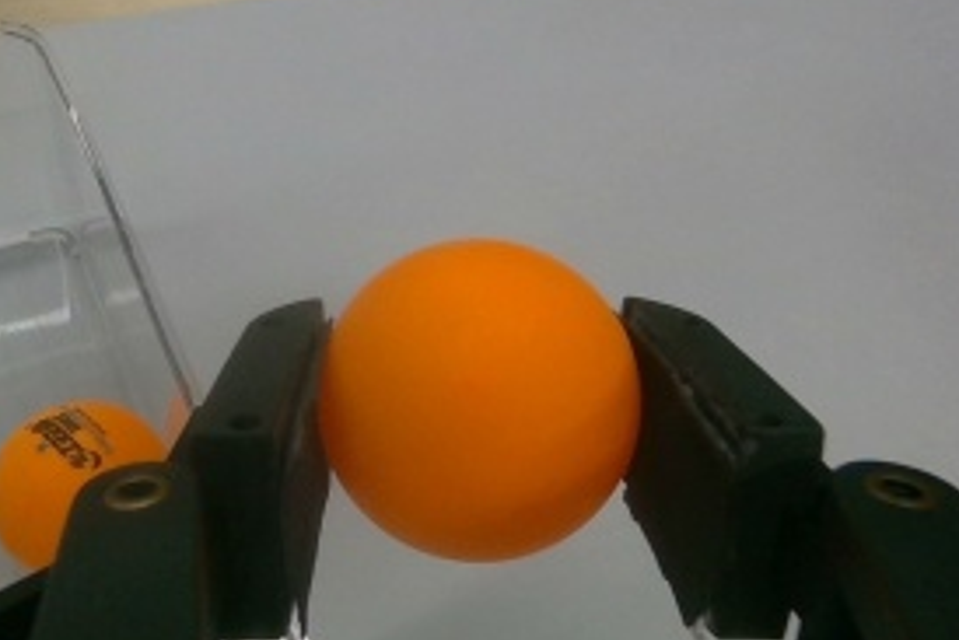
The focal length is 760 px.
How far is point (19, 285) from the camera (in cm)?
23.4
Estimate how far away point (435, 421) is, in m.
0.073
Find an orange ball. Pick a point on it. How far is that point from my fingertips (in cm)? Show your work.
Where the fingertips would meet: pixel (464, 365), depth ≈ 11.4 cm
Orange ball: pixel (477, 403), depth ≈ 7.1 cm
Forward = object depth − fingertip depth = 7.1 − 11.4 = -4.3 cm
Right of the fingertips ≈ -0.2 cm
Down from the fingertips ≈ 0.1 cm
Straight-line distance = √(forward² + right² + down²) = √((-4.3)² + (-0.2)² + 0.1²) = 4.3 cm
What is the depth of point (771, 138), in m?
0.348
